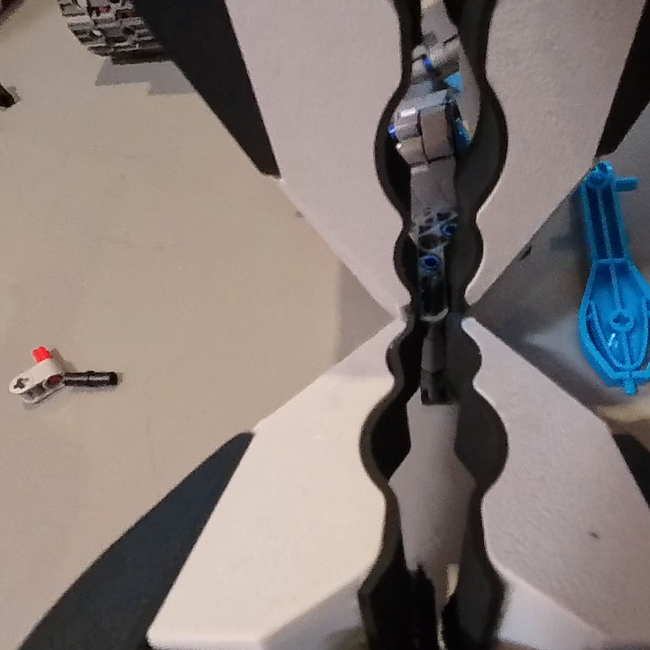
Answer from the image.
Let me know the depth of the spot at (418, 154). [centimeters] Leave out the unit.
18.8

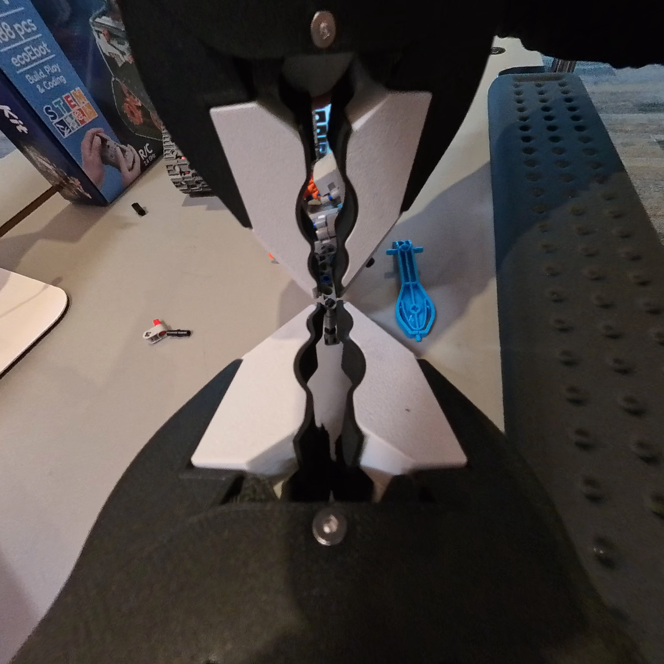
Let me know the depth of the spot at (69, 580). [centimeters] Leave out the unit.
4.6

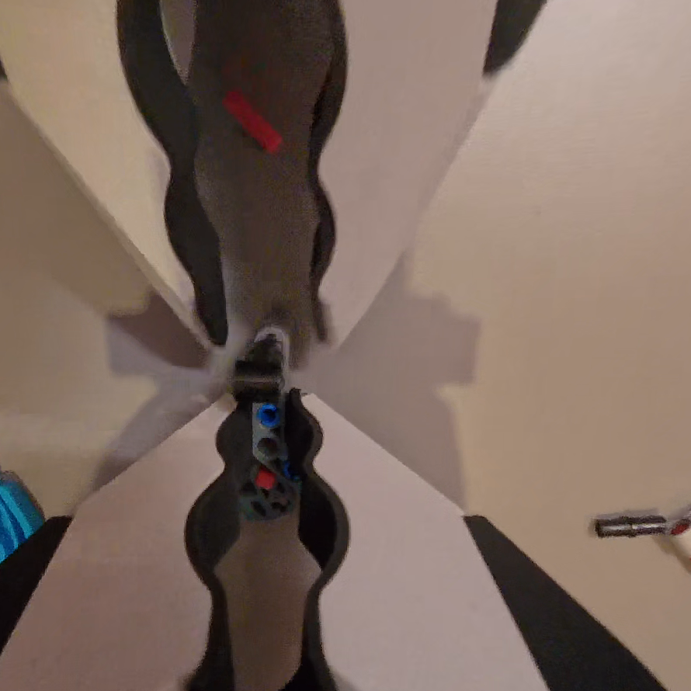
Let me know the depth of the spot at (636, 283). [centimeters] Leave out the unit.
16.7

